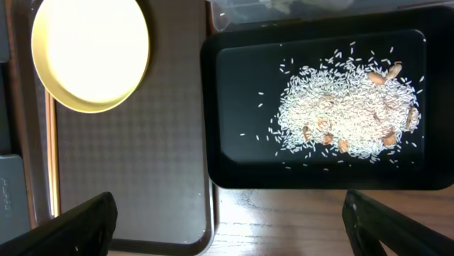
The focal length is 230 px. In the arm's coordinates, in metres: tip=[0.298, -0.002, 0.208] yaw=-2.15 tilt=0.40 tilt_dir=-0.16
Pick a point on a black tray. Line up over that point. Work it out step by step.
Black tray: at (243, 55)
Going straight down, the gripper lands at: (253, 142)
Error right in the picture ≈ -0.014 m
Error up in the picture ≈ 0.114 m
Picture right, in the arm's axes = (cos(yaw), sin(yaw)) = (cos(-2.15), sin(-2.15)) = (-0.547, -0.837)
Picture up, in the arm's axes = (-sin(yaw), cos(yaw)) = (0.837, -0.547)
Move = error right * picture right + error up * picture up = -0.014 * (-0.547, -0.837) + 0.114 * (0.837, -0.547) = (0.103, -0.051) m
Goal = tip + move = (0.298, -0.002) + (0.103, -0.051) = (0.401, -0.053) m
Distance to move = sqrt(0.103^2 + (-0.051)^2) = 0.115 m
Lined up before moving (within 0.02 m)? 0.115 >= 0.02, so no
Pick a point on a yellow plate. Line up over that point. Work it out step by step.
Yellow plate: at (90, 39)
Going straight down, the gripper lands at: (253, 142)
Error right in the picture ≈ -0.236 m
Error up in the picture ≈ 0.145 m
Picture right, in the arm's axes = (cos(yaw), sin(yaw)) = (cos(-2.15), sin(-2.15)) = (-0.547, -0.837)
Picture up, in the arm's axes = (-sin(yaw), cos(yaw)) = (0.837, -0.547)
Move = error right * picture right + error up * picture up = -0.236 * (-0.547, -0.837) + 0.145 * (0.837, -0.547) = (0.250, 0.118) m
Goal = tip + move = (0.298, -0.002) + (0.250, 0.118) = (0.548, 0.116) m
Distance to move = sqrt(0.250^2 + 0.118^2) = 0.276 m
Lined up before moving (within 0.02 m)? 0.276 >= 0.02, so no
